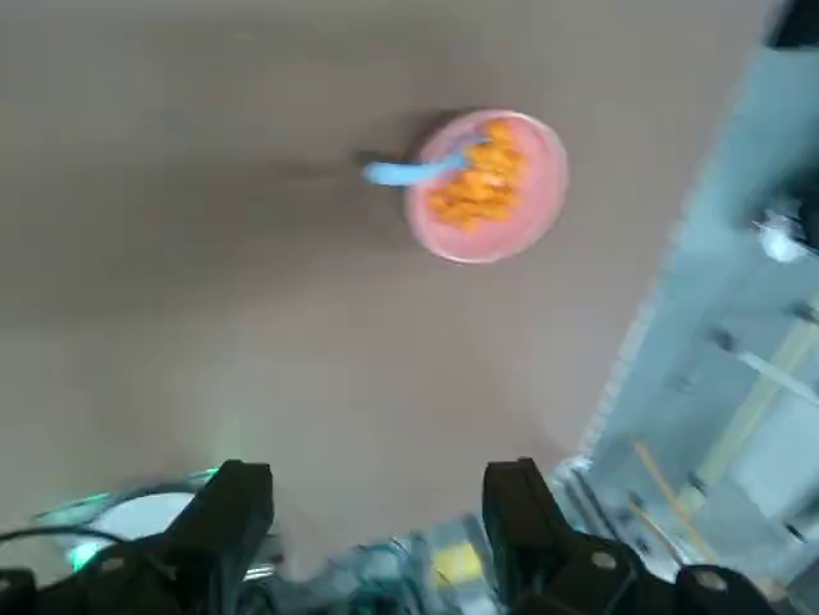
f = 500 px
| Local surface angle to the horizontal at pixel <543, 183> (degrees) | 75 deg |
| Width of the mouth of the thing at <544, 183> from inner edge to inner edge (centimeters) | 12.5 cm |
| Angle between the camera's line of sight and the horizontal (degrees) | 49 deg |
